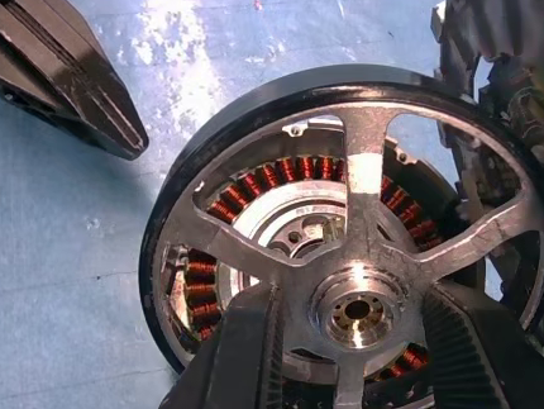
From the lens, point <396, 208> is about 12 centimetres away.
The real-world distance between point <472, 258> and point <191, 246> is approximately 5 centimetres.
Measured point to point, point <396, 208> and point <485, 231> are 3 centimetres apart.
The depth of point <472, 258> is 9 centimetres.
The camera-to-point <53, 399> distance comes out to 15 centimetres.
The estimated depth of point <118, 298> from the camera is 16 centimetres.
